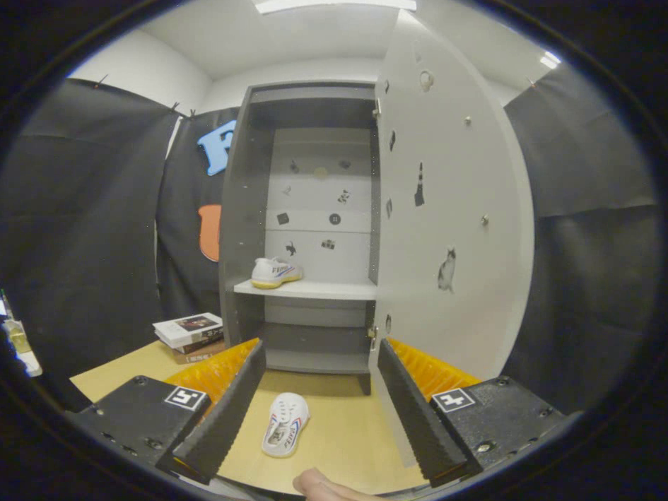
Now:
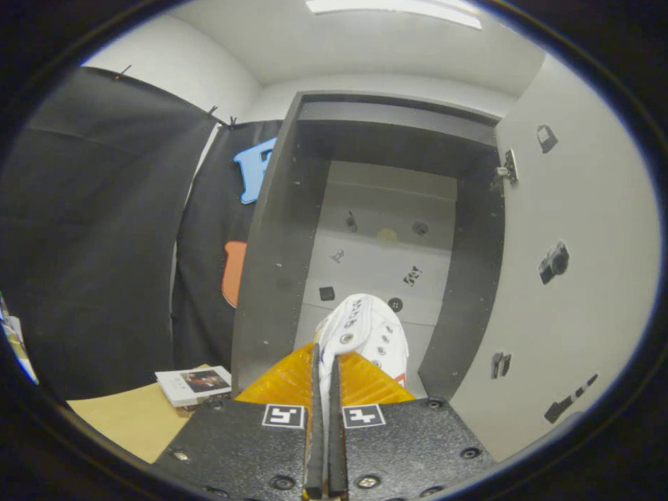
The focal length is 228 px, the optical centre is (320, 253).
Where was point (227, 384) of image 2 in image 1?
[217, 323]
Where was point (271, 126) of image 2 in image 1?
[227, 113]
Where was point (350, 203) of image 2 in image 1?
[292, 155]
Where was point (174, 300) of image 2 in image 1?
[160, 269]
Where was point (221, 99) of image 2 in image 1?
[181, 96]
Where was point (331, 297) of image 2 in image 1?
[286, 220]
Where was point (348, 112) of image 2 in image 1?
[279, 93]
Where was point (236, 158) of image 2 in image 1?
[199, 142]
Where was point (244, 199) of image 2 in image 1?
[210, 172]
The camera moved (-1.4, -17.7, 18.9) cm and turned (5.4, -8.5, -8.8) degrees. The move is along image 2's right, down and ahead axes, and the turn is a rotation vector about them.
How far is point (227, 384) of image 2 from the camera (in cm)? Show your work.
Same point in image 1: (217, 323)
Lens distortion: too large to triangulate
Estimated depth ≈ 56.1 cm
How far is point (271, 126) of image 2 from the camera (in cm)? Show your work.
Same point in image 1: (227, 113)
Lens distortion: too large to triangulate
Estimated depth ≈ 88.2 cm
